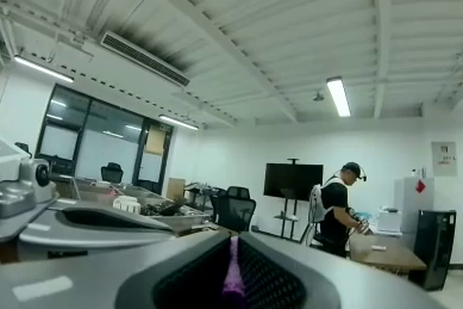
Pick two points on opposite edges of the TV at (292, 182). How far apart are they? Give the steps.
True span ≈ 74.4 cm
Edge pixels: (291, 198), (295, 162)
Apparent span = √((295 − 291)² + (198 − 162)²) = 36 px
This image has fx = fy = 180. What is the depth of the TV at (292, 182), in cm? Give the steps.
Distance from the camera = focal length × true span / apparent span = 180 × 74.4 / 36 = 372.0 cm
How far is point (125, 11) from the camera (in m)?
1.657
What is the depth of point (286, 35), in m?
1.893
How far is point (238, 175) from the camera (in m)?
4.577
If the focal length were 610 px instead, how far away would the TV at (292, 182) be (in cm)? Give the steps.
Distance from the camera = focal length × true span / apparent span = 610 × 74.4 / 36 = 1260.7 cm
